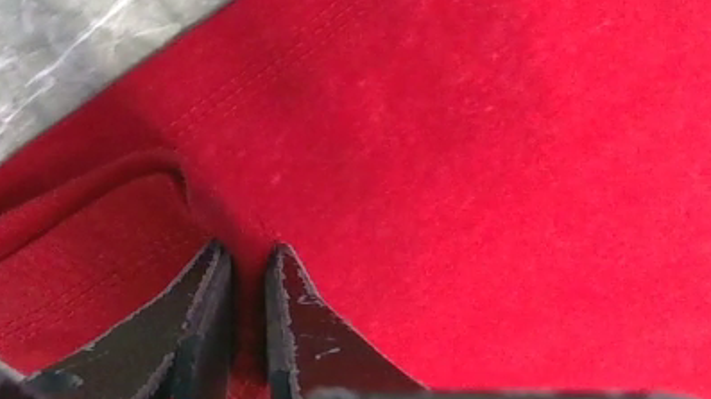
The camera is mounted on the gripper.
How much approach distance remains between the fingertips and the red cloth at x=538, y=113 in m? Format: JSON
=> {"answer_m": 0.081}
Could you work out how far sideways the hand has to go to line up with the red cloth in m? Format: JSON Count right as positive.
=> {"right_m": 0.090}
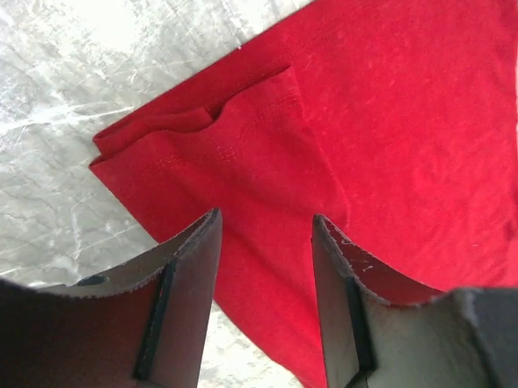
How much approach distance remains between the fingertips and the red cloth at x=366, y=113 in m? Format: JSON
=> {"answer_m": 0.122}
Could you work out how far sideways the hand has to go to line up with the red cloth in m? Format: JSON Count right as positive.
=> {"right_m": 0.069}
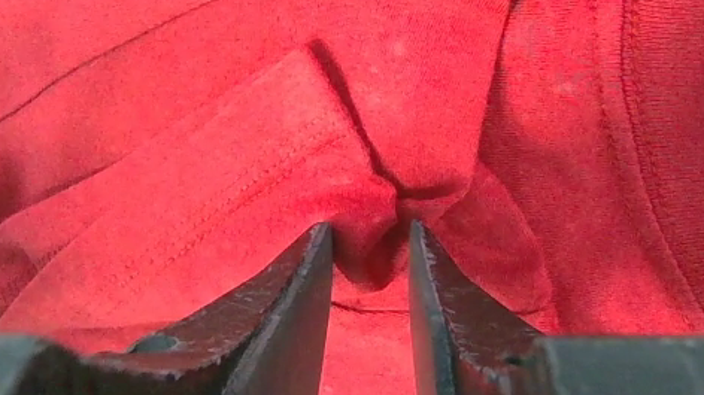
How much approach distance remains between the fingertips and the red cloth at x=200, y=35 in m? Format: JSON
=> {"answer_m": 0.048}
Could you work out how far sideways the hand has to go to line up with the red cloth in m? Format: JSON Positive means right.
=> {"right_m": -0.047}
